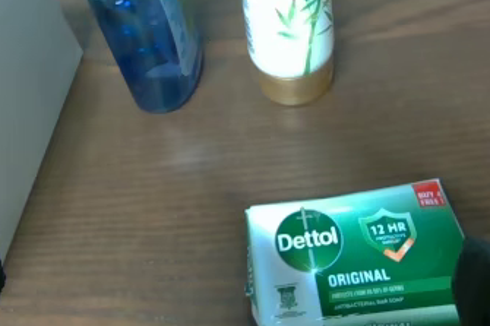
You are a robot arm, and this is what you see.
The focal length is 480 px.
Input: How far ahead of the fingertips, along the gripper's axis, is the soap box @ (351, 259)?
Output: 0.075 meters
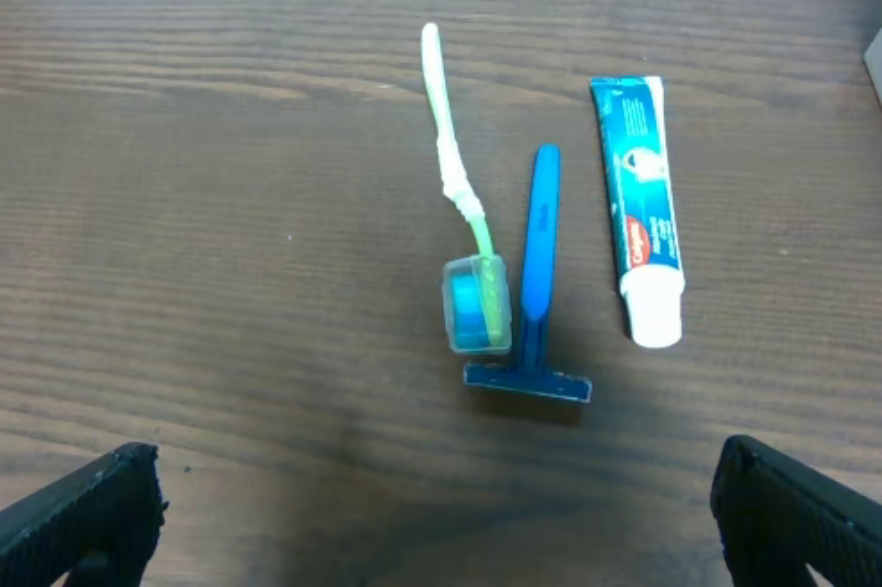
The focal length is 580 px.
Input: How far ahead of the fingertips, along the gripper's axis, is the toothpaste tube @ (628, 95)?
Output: 0.192 meters
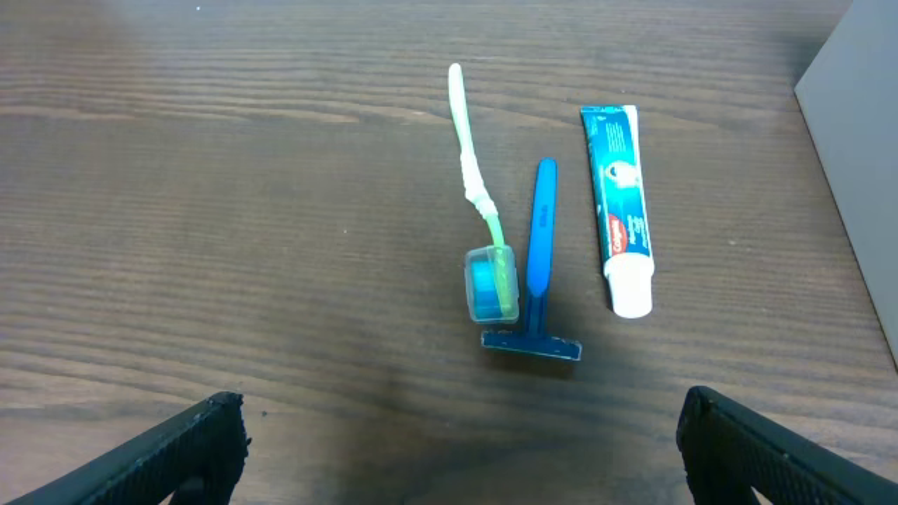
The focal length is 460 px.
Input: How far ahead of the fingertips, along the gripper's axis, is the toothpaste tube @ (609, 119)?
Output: 0.193 meters
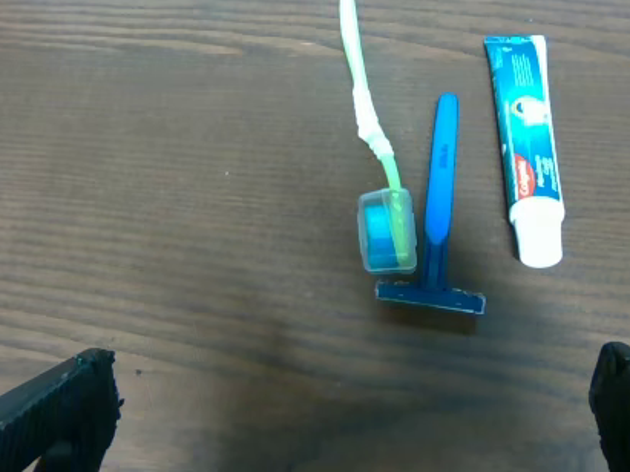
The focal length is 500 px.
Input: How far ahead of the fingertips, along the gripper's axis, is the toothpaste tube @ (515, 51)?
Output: 0.193 meters
